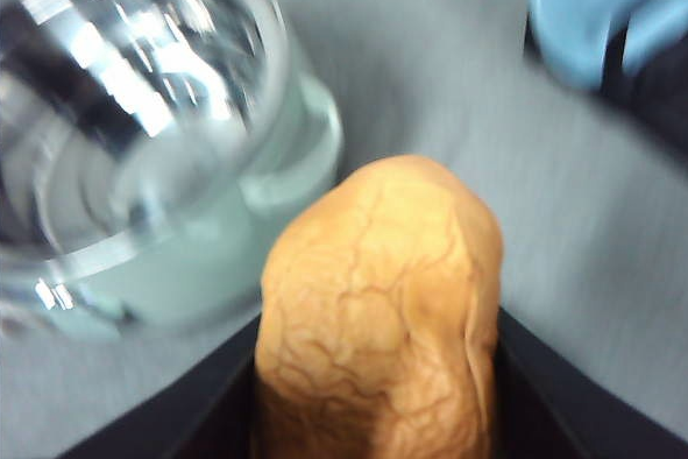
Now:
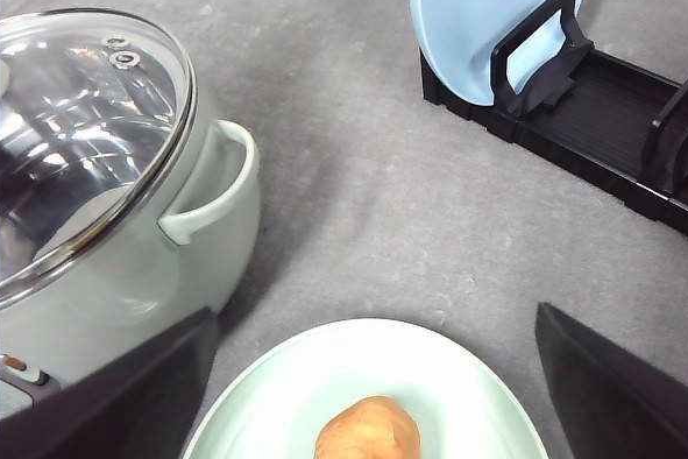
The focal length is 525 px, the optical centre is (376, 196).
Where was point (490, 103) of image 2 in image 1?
[598, 81]
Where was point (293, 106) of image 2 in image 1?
[381, 47]
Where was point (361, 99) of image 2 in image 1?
[453, 48]
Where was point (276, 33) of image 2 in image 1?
out of view
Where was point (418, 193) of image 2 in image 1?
[500, 167]
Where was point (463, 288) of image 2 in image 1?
[533, 279]
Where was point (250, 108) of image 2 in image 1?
[336, 44]
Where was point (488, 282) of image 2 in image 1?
[560, 277]
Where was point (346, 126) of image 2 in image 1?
[433, 78]
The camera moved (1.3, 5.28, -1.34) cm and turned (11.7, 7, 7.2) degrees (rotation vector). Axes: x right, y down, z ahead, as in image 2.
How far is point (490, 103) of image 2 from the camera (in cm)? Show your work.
Match in image 1: (598, 81)
Lens distortion: small
Without the rotation = (598, 81) rotated by (-11.7, -7, -7.2) degrees = (513, 171)
Shift in y = 171 - 103 = 68 px
Pixels from centre = 171 - 196 = -25 px
Depth = (focal length × move down - pixels from centre × move ahead) / shift = (525 × 5.28 - (-25) × (-1.34)) / 68 = (2772 - 33.5) / 68 = 2738.5 / 68 = 40.3 cm
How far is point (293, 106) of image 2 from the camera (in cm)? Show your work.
Match in image 1: (381, 47)
Lens distortion: small
Without the rotation = (381, 47) rotated by (-11.7, -7, -7.2) degrees = (306, 162)
Shift in y = 162 - 106 = 56 px
Pixels from centre = 162 - 196 = -34 px
Depth = (focal length × move down - pixels from centre × move ahead) / shift = (525 × 5.28 - (-34) × (-1.34)) / 56 = (2772 - 45.56) / 56 = 2726.44 / 56 = 48.7 cm
